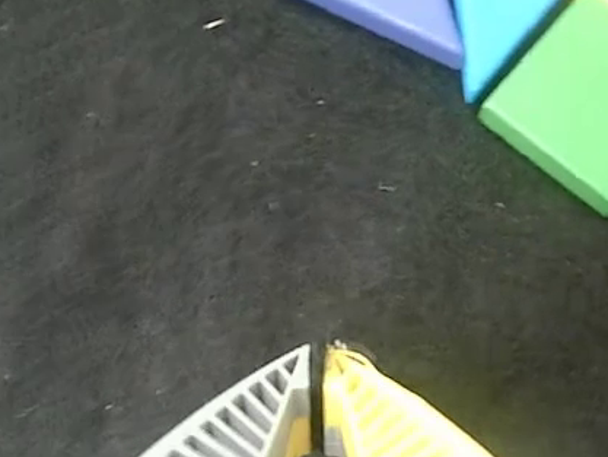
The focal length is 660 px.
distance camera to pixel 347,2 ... 0.144 m
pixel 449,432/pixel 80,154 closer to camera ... pixel 449,432
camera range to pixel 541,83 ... 0.136 m
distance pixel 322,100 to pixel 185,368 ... 0.066 m
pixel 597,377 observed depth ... 0.132 m
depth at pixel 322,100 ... 0.149 m
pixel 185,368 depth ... 0.143 m
